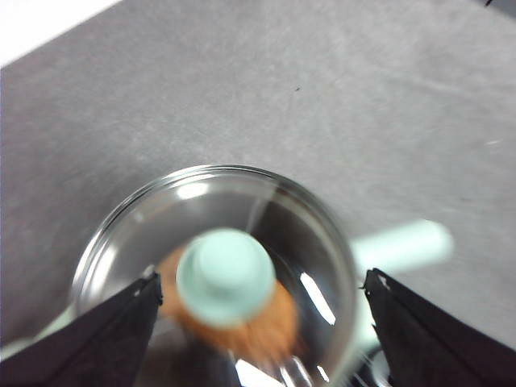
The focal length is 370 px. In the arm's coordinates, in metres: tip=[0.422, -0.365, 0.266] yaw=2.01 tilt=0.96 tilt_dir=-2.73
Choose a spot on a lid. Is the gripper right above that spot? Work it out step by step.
Lid: pixel (282, 316)
Spot straight below the gripper: (258, 345)
Error right in the picture: about 0.014 m
Error up in the picture: about 0.016 m
Picture right, in the arm's axes = (cos(yaw), sin(yaw)) = (cos(2.01), sin(2.01)) = (-0.425, 0.905)
Picture up, in the arm's axes = (-sin(yaw), cos(yaw)) = (-0.905, -0.425)
Move = error right * picture right + error up * picture up = 0.014 * (-0.425, 0.905) + 0.016 * (-0.905, -0.425) = (-0.020, 0.006) m
Goal = tip + move = (0.422, -0.365) + (-0.020, 0.006) = (0.402, -0.359) m
Length of the move = sqrt((-0.020)^2 + 0.006^2) = 0.021 m
Lined up (within 0.02 m)? 0.021 >= 0.02, so no
